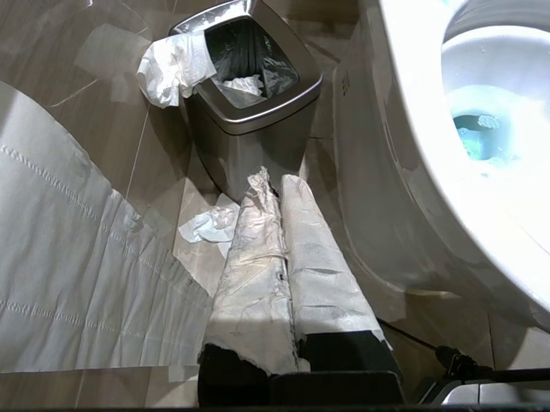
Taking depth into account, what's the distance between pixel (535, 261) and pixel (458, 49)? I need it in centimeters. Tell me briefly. From pixel (535, 261) to pixel (458, 49) it is 32.8 centimeters.
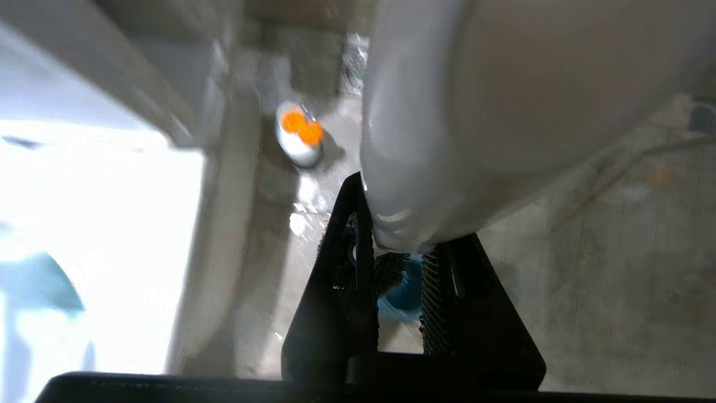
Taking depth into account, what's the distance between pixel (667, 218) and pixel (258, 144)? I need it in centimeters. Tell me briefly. From pixel (667, 218) to pixel (258, 144) it is 87.7 centimeters.
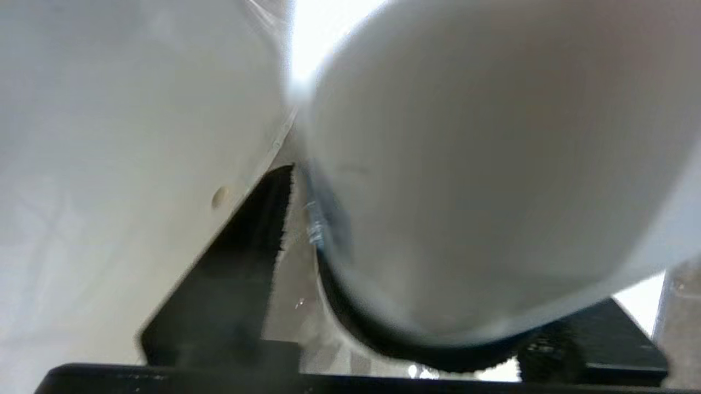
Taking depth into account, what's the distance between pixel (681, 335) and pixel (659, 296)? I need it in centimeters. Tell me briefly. From pixel (681, 335) to pixel (659, 296) it is 3.2 centimeters.
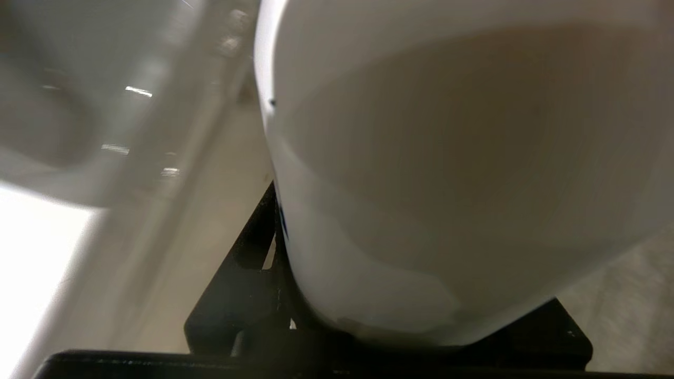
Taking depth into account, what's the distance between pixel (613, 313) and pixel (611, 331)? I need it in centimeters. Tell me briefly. From pixel (613, 313) to pixel (611, 331) it is 2.7 centimeters.
